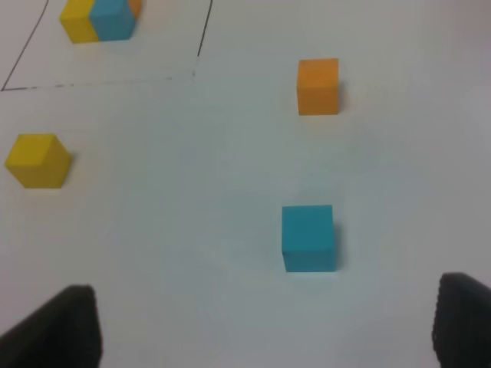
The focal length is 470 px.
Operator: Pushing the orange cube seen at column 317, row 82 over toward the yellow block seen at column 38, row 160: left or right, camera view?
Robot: left
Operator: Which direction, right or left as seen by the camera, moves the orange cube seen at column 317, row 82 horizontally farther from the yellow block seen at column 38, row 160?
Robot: right
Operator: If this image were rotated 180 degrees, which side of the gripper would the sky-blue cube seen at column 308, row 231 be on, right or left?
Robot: left
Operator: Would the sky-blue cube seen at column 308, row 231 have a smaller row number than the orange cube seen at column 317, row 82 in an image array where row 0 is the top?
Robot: no
